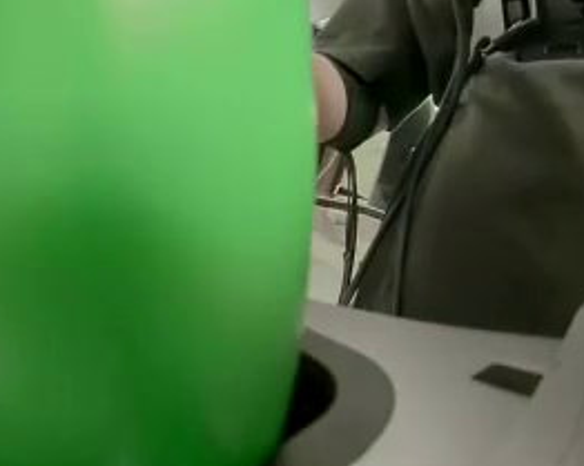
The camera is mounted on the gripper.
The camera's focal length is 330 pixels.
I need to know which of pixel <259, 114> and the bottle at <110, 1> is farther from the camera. pixel <259, 114>
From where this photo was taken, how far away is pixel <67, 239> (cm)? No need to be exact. 4
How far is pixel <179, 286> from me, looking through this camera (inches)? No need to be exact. 2
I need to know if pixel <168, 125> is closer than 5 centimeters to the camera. Yes.
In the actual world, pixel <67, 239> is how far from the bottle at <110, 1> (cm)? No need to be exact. 3
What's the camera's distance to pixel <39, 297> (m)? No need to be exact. 0.04
